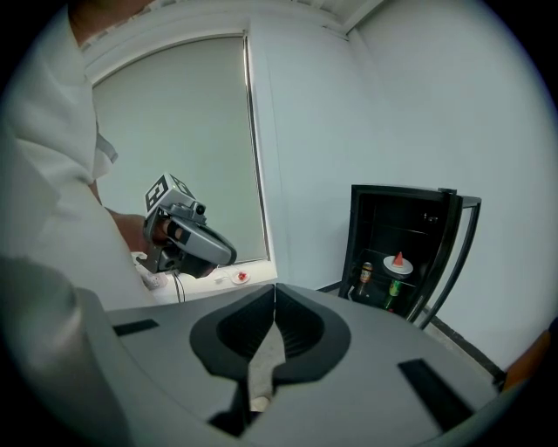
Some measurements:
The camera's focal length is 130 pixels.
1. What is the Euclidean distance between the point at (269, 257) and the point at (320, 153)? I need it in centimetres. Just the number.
88.0
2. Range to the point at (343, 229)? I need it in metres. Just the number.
0.998
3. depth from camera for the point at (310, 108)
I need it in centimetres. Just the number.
70.6
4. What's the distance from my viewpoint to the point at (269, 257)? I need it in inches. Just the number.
42.2
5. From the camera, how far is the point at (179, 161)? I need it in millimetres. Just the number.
709
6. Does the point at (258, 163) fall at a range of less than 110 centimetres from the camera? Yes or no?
yes
